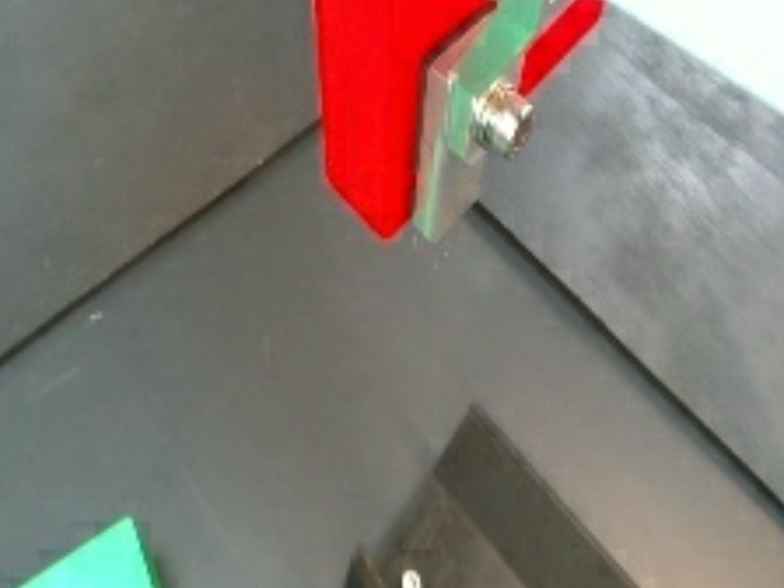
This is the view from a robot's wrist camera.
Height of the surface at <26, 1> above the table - 10.4 centimeters
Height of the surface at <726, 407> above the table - 2.0 centimeters
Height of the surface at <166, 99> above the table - 5.3 centimeters
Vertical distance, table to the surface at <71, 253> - 2.3 centimeters
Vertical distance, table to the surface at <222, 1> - 7.5 centimeters
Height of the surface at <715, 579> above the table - 0.0 centimeters
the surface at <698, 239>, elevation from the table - 5.9 centimeters
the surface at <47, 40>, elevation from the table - 9.0 centimeters
